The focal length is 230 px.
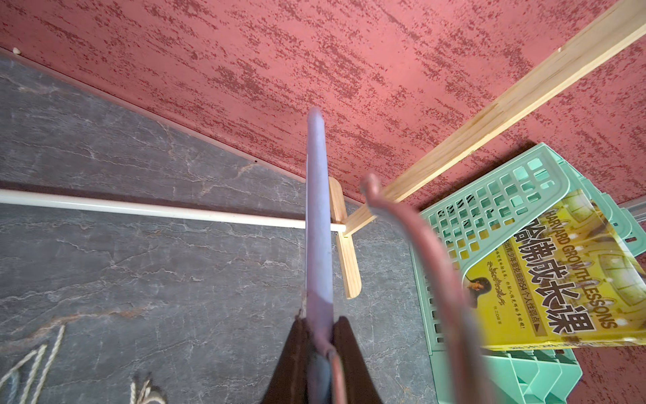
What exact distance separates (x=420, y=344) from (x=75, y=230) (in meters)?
0.522

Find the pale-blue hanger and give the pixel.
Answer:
[317, 216]

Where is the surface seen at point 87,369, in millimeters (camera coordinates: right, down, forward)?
(-218, 148, 212)

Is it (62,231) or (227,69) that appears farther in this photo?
(227,69)

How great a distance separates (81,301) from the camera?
0.754 feet

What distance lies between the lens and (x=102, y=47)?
31.2cm

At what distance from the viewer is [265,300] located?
315mm

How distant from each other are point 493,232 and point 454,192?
128mm

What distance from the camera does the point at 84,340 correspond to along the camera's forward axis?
0.718ft

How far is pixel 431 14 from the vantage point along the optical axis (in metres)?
0.252

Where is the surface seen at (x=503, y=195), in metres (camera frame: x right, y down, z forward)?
(0.303, -0.008, 0.375)

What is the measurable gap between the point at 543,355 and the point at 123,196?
75.2cm

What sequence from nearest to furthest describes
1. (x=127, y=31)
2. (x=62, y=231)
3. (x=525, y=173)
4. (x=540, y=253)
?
(x=62, y=231) → (x=127, y=31) → (x=540, y=253) → (x=525, y=173)

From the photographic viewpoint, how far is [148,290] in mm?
259

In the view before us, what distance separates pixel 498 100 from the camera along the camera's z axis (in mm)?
223

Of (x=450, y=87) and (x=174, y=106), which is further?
(x=174, y=106)

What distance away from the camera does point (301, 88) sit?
33.3 centimetres

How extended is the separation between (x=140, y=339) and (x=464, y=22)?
0.479 metres
